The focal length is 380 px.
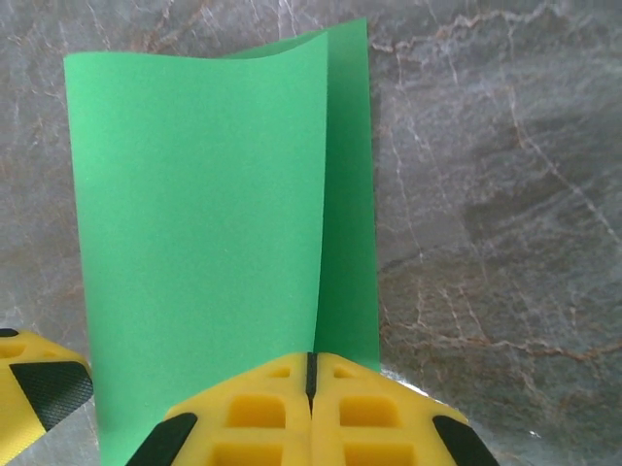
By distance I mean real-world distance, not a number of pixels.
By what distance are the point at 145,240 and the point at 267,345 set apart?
59mm

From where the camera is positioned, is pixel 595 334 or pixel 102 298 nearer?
pixel 595 334

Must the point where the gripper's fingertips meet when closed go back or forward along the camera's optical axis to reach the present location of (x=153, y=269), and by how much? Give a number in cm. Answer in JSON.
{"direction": "forward", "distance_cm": 4.1}

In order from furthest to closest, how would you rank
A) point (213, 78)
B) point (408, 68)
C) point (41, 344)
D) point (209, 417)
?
point (41, 344) → point (213, 78) → point (408, 68) → point (209, 417)

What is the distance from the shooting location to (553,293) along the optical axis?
0.079m

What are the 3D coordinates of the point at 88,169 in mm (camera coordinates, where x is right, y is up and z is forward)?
(-87, 23, 145)

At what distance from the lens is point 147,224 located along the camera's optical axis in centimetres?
13.2

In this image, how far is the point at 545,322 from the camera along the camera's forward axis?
80mm

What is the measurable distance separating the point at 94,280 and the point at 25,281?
63 mm

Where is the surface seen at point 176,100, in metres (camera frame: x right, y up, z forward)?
(-0.043, 0.040, 0.117)

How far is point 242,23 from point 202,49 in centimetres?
1.6

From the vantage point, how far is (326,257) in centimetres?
10.2

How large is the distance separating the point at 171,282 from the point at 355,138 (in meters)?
0.080

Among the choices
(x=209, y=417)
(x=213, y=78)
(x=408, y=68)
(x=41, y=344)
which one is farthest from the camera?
(x=41, y=344)

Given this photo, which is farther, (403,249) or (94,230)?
(94,230)

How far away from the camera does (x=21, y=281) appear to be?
0.190 meters

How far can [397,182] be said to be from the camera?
0.091 m

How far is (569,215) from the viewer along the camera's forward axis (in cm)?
7.5

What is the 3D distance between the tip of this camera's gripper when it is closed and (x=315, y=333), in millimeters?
15

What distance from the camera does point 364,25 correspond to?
0.090m

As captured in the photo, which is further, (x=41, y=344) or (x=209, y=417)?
(x=41, y=344)

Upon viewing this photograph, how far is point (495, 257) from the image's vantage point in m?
0.083

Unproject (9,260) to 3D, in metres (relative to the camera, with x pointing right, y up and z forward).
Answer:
(-0.158, -0.016, 0.194)

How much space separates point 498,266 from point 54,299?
7.45 inches

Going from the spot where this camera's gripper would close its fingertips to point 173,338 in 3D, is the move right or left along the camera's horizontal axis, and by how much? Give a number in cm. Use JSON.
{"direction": "left", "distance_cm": 5.0}

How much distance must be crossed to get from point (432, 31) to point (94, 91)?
0.117 meters

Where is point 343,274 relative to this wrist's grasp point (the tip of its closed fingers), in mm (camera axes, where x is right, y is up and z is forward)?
(7, 23, 7)
